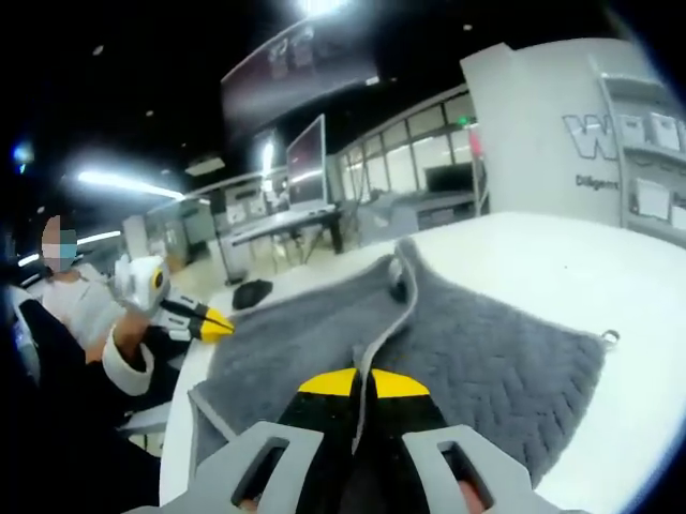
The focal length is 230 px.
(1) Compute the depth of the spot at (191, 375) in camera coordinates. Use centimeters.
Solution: about 19.8 cm
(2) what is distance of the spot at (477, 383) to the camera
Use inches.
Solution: about 5.5 in
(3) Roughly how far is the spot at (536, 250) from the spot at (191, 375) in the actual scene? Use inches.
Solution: about 25.1 in
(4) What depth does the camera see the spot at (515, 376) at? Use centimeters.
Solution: about 13.2 cm
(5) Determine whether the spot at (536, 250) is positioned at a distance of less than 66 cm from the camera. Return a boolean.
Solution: true
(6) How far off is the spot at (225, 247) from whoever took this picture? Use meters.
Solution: about 3.268 m
